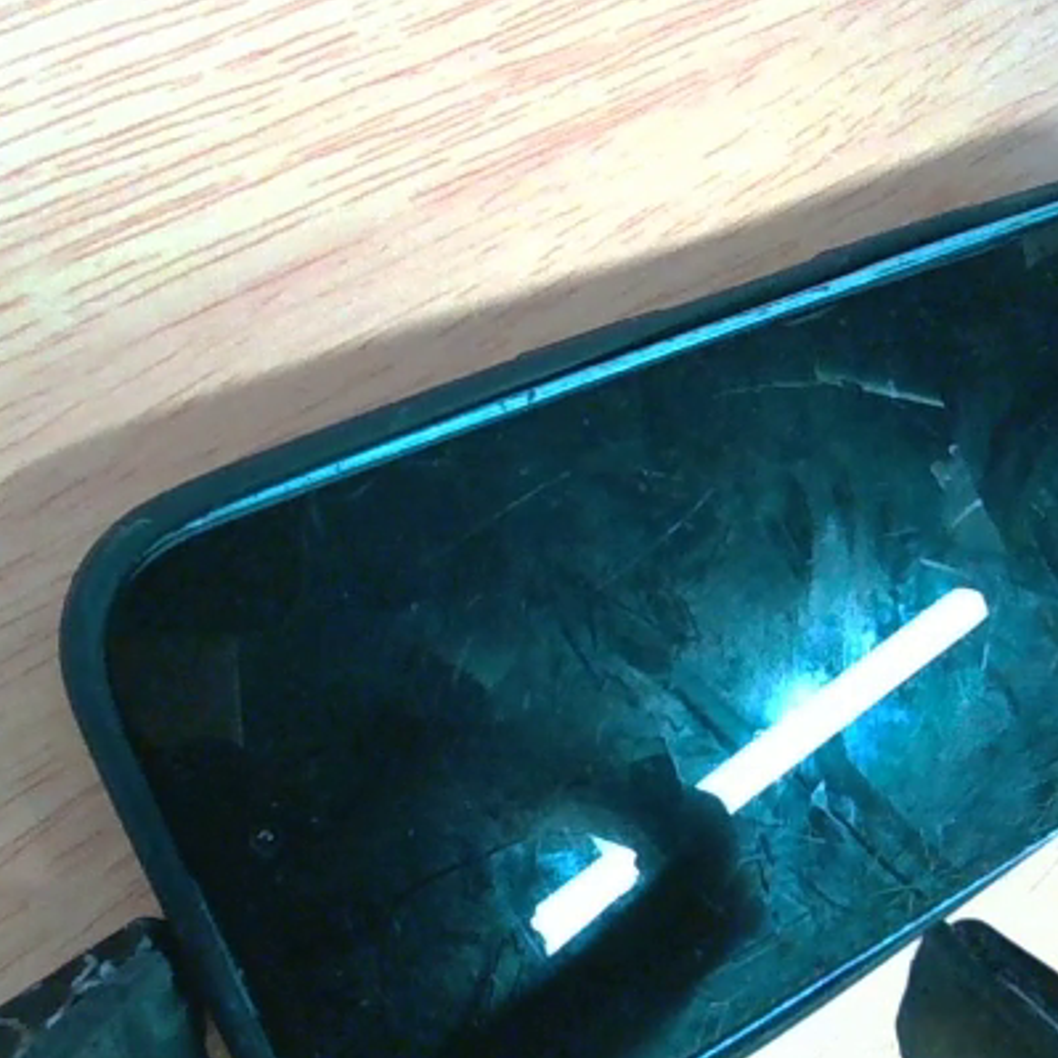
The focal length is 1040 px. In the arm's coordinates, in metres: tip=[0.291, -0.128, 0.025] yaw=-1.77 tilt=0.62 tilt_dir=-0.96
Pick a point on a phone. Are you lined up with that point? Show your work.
Phone: pixel (563, 709)
Where the gripper would land, going straight down: (528, 952)
Error right in the image: about 0.003 m
Error up in the image: about 0.024 m
Image right, in the arm's axes = (cos(yaw), sin(yaw)) = (cos(-1.77), sin(-1.77)) = (-0.198, -0.980)
Image up, in the arm's axes = (-sin(yaw), cos(yaw)) = (0.980, -0.198)
Move = error right * image right + error up * image up = 0.003 * (-0.198, -0.980) + 0.024 * (0.980, -0.198) = (0.023, -0.008) m
Target = tip + move = (0.291, -0.128) + (0.023, -0.008) = (0.314, -0.136) m
Length of the move = sqrt(0.023^2 + (-0.008)^2) = 0.024 m
Lined up (within 0.02 m)? 0.024 >= 0.02, so no
